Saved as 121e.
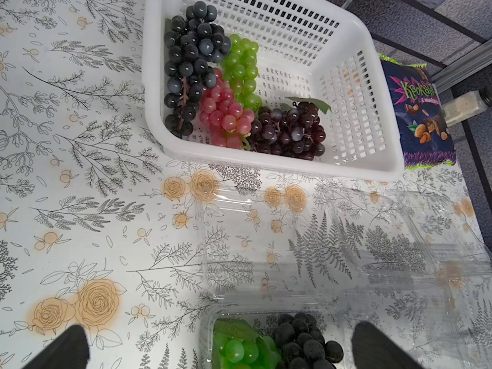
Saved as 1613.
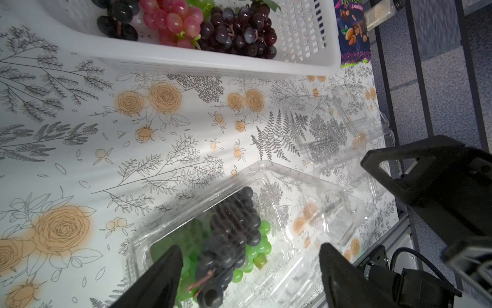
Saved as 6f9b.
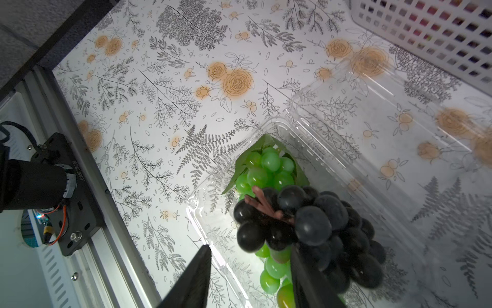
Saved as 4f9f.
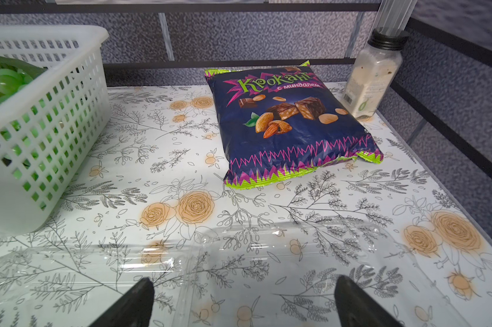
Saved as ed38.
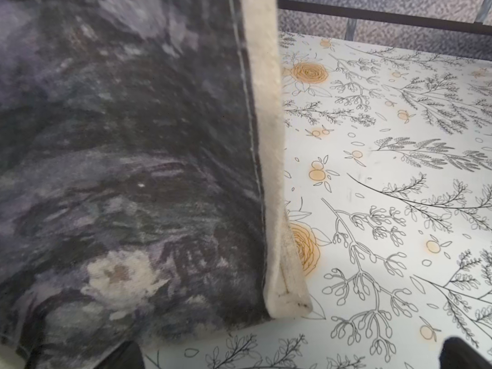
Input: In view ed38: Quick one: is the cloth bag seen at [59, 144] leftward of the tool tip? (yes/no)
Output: yes
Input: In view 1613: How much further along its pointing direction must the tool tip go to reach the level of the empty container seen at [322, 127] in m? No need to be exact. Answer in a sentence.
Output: Projected onto the approach axis, the distance from the fingertips to the empty container seen at [322, 127] comes to 0.32 metres.
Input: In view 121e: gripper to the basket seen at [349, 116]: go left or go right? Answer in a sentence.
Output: The side of the gripper that the basket seen at [349, 116] is on is the right.
